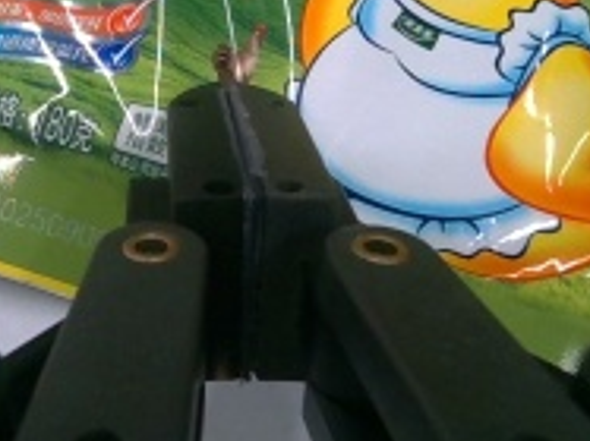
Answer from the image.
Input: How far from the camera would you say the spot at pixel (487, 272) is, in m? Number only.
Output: 0.111
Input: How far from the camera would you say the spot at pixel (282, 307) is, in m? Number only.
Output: 0.083
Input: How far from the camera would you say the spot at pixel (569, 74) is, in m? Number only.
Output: 0.118
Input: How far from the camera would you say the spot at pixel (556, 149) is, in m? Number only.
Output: 0.114
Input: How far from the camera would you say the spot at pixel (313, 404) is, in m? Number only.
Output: 0.083
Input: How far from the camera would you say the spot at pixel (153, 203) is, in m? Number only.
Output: 0.088
